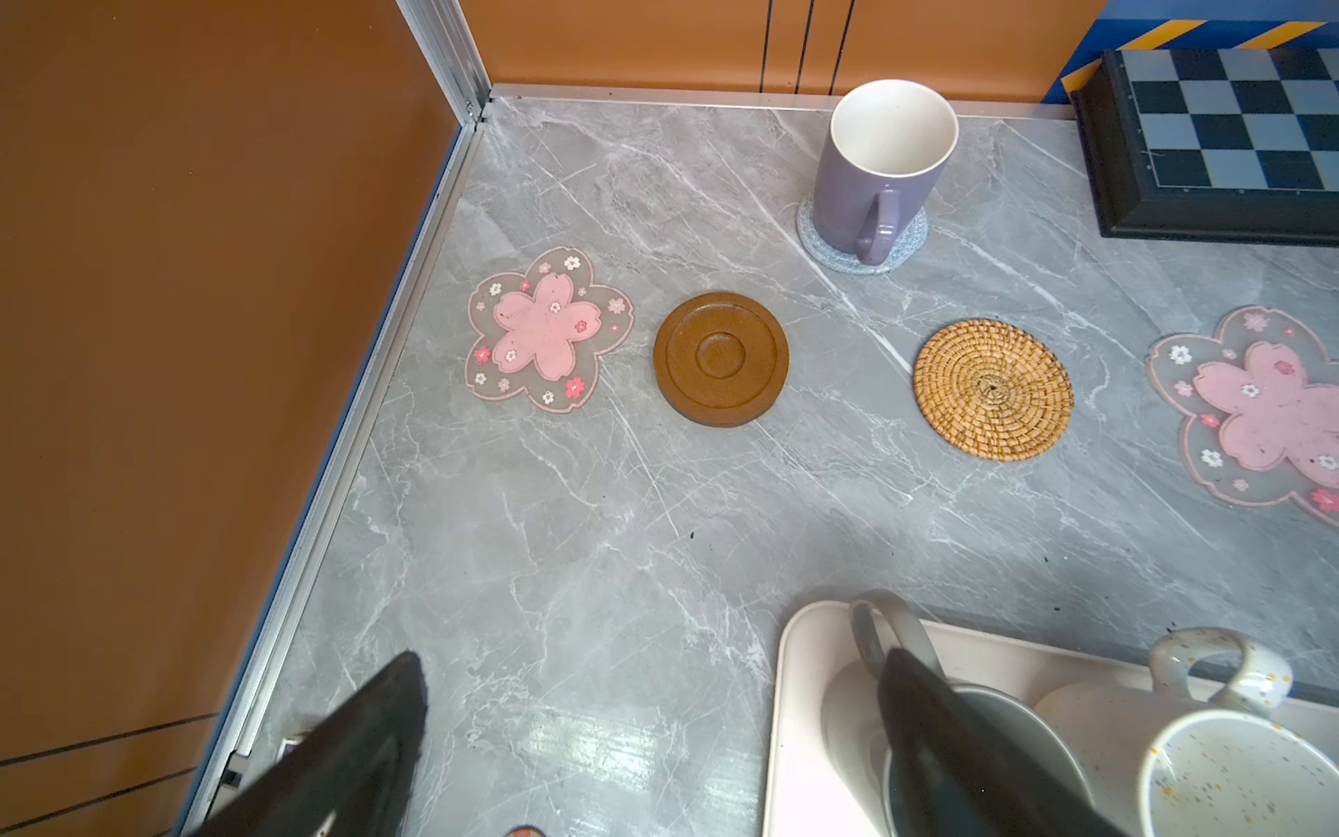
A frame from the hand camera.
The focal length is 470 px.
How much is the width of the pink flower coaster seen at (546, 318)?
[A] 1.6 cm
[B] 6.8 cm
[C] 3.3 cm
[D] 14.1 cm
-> D
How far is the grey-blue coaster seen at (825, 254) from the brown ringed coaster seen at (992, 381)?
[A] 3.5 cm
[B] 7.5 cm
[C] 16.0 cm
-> C
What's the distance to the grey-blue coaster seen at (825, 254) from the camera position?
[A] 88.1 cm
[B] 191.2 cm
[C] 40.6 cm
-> C
